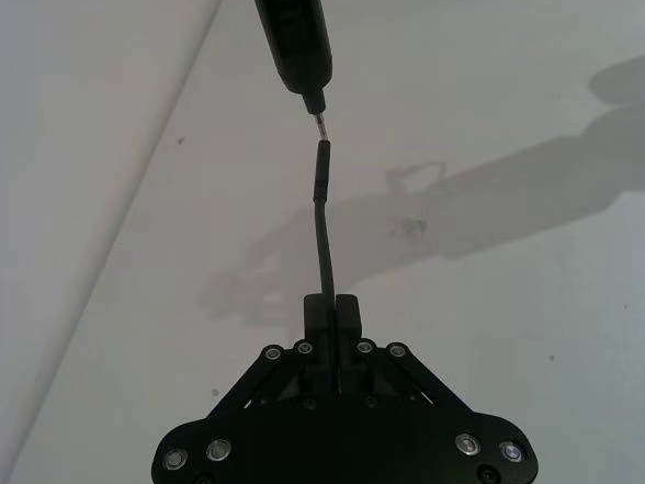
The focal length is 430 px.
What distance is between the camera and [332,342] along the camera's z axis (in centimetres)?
15.2

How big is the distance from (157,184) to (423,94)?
286mm

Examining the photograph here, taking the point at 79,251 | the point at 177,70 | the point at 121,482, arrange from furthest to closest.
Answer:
1. the point at 177,70
2. the point at 79,251
3. the point at 121,482

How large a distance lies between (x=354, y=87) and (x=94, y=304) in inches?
12.89

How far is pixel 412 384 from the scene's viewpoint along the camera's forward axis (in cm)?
13.8

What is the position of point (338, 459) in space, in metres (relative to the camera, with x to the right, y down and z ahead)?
(0.004, 0.051, 0.100)

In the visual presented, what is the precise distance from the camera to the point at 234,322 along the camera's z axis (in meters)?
0.329

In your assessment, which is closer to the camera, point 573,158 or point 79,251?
point 573,158

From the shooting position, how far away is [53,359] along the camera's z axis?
39.3 cm

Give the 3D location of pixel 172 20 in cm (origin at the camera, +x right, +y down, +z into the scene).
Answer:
(-21.1, -31.2, 60.6)

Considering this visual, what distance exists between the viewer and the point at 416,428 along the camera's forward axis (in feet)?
0.352

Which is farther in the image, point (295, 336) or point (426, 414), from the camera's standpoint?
point (295, 336)

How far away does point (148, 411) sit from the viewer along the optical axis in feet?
1.041

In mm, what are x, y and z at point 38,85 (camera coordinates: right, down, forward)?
(-288, -160, 433)

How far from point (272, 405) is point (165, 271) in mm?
300

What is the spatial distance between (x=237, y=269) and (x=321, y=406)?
0.822 ft

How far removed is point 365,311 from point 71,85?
0.412 m

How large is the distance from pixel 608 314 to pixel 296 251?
8.30 inches

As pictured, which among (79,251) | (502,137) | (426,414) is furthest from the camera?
(79,251)

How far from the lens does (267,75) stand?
49.3 cm

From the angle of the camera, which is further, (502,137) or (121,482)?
(502,137)

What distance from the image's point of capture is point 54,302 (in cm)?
41.5

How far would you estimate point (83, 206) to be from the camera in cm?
46.6
